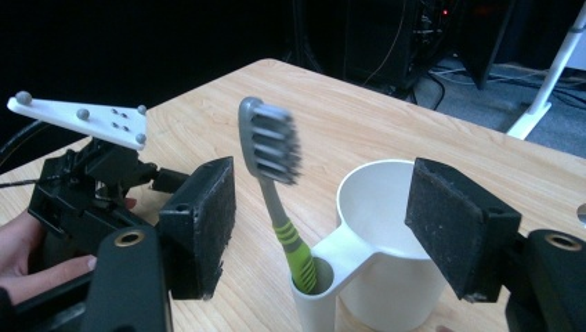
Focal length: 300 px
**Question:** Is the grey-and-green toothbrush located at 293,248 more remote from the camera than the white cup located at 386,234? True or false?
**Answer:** False.

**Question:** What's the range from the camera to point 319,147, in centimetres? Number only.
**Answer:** 37.7

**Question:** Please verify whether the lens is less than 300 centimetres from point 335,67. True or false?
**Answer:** True.

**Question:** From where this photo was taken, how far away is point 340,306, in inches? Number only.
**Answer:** 8.7

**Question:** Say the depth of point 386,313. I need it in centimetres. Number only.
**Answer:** 17.9

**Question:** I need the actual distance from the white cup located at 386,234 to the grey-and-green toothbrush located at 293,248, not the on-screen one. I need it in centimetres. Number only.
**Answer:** 12.8

